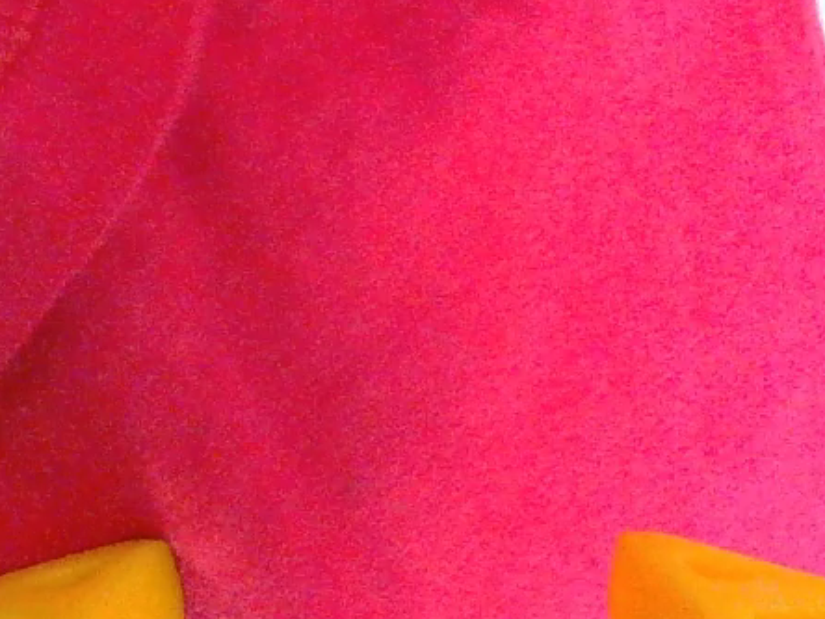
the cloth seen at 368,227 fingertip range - 4.4 centimeters.
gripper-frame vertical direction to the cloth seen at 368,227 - Up.
